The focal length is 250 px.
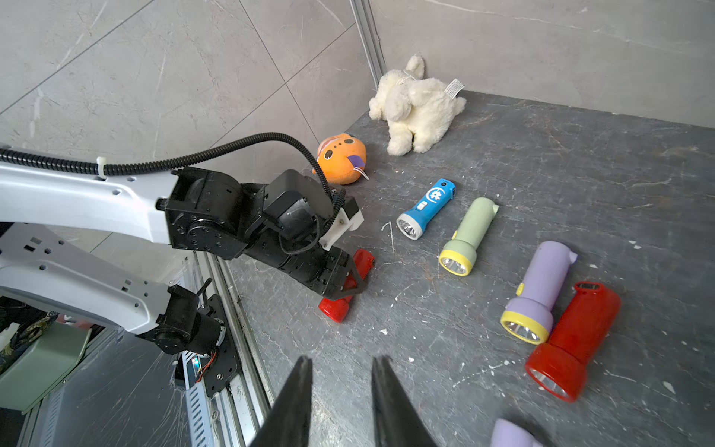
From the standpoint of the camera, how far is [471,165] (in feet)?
1.572

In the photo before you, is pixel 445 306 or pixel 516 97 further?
pixel 516 97

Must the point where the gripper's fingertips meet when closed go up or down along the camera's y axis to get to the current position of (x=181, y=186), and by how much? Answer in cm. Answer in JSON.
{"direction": "up", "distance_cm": 8.6}

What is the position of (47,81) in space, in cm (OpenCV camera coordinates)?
(-53.5, -24.0, 45.1)

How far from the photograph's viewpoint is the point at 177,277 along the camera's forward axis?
700 millimetres

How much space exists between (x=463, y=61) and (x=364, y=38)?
12.01 inches

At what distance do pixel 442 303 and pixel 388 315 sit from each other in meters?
0.082

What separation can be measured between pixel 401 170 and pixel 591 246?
329 mm

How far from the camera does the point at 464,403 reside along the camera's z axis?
0.297 meters

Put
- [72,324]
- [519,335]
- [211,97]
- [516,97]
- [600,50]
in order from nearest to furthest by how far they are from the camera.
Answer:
[519,335] < [600,50] < [516,97] < [211,97] < [72,324]

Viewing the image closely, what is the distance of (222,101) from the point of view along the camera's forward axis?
0.618 meters

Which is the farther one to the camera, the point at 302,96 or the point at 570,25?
the point at 302,96

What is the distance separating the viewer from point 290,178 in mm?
258

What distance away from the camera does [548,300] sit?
29.1 cm

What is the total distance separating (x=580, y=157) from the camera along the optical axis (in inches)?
15.56

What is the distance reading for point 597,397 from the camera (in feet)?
0.845

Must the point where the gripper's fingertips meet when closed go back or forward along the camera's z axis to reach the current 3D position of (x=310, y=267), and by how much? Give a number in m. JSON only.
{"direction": "forward", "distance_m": 0.239}

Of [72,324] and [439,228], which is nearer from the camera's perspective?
[439,228]

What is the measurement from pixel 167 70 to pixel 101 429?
699 millimetres

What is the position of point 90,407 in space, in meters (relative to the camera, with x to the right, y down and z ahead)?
(-0.555, 0.376, 0.547)

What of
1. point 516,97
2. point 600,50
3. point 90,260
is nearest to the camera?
point 90,260

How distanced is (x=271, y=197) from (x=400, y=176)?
358 millimetres

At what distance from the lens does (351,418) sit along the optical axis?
337 millimetres

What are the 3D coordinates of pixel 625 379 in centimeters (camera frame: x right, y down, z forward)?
(28.8, 14.8, 25.6)

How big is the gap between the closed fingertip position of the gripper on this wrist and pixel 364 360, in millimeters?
309

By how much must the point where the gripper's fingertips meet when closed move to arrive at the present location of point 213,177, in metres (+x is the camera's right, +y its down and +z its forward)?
(-0.136, -0.095, 0.164)

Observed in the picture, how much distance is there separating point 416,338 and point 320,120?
639 mm
